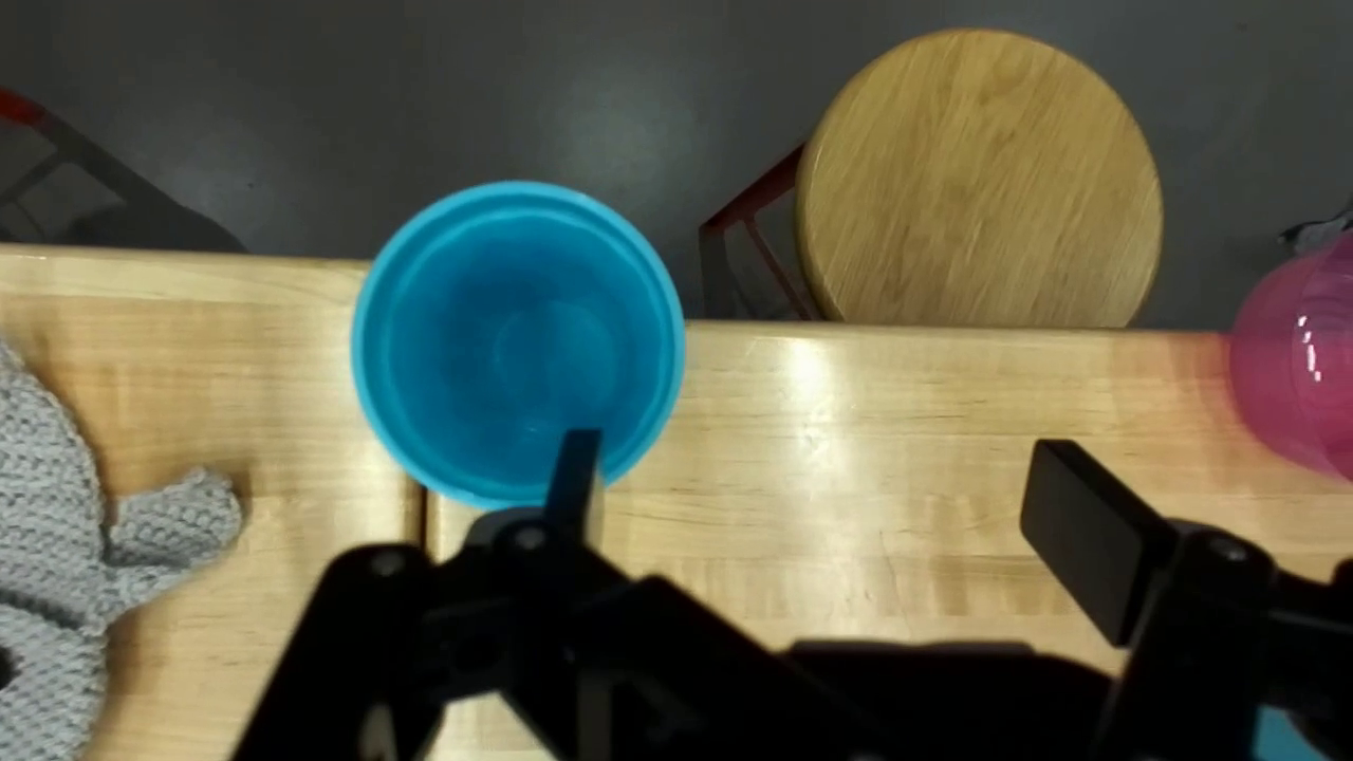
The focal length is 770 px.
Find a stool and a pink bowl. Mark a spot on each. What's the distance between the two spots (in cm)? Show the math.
Stool: pixel (979, 218), depth: about 67.5 cm
Pink bowl: pixel (1294, 323), depth: about 31.6 cm
Difference across the image: about 11.9 cm
Depth difference = 67.5 - 31.6 = 35.9 cm
Total distance = sqrt(difference across the image^2 + depth difference^2) = sqrt(11.9^2 + 35.9^2) = 37.8 cm
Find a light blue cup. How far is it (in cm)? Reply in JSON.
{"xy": [519, 331], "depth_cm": 29.1}
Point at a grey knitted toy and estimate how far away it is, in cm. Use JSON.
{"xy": [81, 574], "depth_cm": 29.2}
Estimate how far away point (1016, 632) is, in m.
0.341
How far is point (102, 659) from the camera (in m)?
0.290
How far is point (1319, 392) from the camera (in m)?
0.350
